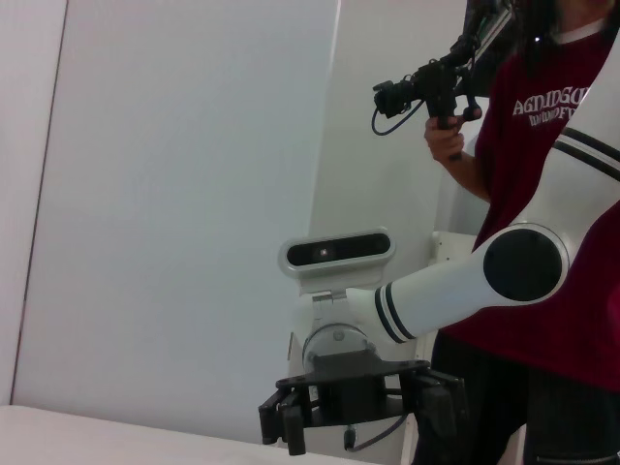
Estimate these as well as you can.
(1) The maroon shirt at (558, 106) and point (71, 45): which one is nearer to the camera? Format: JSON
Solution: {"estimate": "point (71, 45)"}
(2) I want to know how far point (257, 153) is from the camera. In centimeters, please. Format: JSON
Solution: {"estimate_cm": 86.3}
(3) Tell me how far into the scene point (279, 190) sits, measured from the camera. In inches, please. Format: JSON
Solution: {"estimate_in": 34.0}
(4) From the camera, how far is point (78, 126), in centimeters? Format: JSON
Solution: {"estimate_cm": 84.9}
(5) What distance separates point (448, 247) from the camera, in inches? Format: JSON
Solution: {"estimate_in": 72.2}
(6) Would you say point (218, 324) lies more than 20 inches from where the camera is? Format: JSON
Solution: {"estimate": true}
